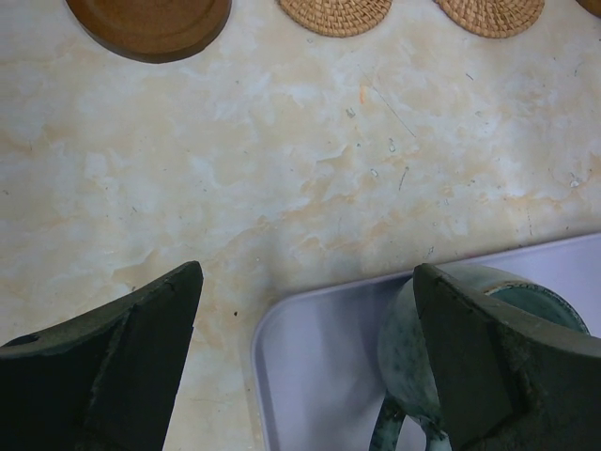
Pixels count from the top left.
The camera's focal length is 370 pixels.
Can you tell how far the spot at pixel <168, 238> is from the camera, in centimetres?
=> roughly 23.3 centimetres
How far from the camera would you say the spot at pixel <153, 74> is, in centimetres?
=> roughly 24.6 centimetres
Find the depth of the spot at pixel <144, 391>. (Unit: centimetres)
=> roughly 9.9 centimetres
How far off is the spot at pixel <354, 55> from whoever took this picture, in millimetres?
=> roughly 273 millimetres
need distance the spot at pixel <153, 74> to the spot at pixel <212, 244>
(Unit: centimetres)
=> roughly 12.2 centimetres
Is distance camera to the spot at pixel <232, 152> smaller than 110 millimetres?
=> no
